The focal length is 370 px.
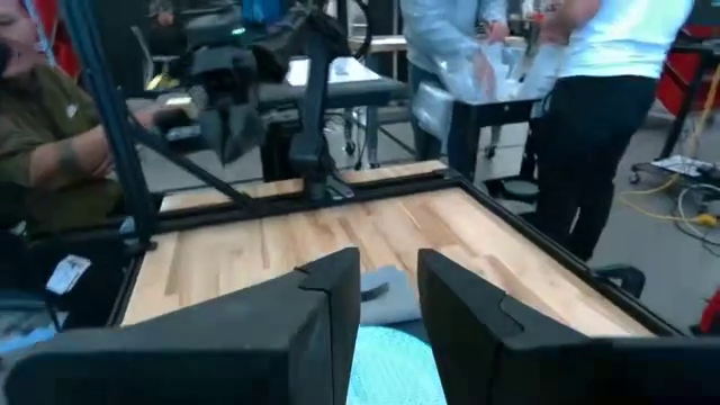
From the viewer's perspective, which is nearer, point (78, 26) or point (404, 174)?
point (78, 26)

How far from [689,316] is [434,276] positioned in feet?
7.066

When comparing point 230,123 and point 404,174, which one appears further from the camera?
point 404,174

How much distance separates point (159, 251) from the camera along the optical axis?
70.7 centimetres

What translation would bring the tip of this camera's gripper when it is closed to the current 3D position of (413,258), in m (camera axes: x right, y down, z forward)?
(0.092, 0.081, 0.568)

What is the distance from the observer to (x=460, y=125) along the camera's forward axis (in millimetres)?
1592

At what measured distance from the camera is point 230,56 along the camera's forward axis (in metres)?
0.443

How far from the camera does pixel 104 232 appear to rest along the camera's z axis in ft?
2.428

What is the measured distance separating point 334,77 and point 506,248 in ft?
2.494

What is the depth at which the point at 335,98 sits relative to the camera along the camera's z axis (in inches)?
42.44

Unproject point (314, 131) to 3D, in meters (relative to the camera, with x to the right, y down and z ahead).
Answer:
(-0.091, -0.153, 0.773)

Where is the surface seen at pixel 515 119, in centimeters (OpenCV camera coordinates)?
(69.1, -36.8, 159.9)

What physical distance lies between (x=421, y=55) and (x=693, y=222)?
213.4 centimetres

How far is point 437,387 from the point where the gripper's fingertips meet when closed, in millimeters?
369

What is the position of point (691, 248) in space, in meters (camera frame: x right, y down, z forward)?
(1.907, 0.252, 2.077)

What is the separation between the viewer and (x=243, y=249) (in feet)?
2.332

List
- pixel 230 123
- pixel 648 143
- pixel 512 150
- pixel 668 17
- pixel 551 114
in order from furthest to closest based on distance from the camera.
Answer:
pixel 648 143, pixel 512 150, pixel 551 114, pixel 668 17, pixel 230 123

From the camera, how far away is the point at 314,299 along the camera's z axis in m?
0.065

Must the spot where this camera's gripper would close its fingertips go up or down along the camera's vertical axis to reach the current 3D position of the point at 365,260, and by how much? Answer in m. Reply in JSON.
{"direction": "down", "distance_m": 0.085}

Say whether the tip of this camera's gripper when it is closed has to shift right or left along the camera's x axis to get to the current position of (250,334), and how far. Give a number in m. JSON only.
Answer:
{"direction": "left", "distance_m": 0.025}

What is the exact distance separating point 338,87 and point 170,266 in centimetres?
68.0

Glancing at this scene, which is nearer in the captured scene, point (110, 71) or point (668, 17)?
point (110, 71)

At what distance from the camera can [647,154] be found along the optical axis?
125.88 inches

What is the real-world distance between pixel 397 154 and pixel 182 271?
9.079ft

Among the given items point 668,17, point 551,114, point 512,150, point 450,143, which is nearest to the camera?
point 668,17

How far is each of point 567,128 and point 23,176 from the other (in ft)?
5.520

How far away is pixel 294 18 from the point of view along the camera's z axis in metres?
0.660
